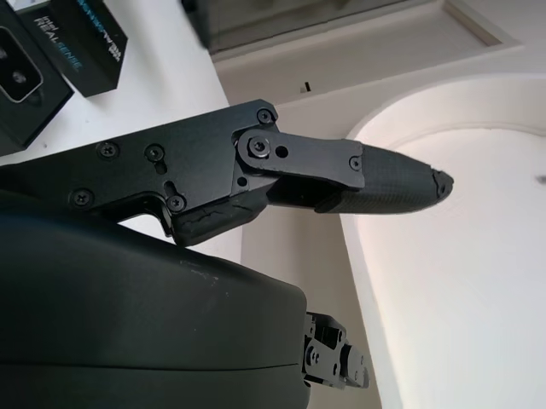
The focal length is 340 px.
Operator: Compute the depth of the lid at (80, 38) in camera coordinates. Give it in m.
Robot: 0.294 m
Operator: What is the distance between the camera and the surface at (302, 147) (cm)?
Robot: 9.4 cm
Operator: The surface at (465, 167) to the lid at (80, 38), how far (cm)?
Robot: 82.1 cm
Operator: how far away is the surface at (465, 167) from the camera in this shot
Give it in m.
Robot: 0.817 m
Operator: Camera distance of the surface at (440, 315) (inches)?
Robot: 25.8 in
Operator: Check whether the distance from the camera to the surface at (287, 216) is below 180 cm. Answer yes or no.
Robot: Yes
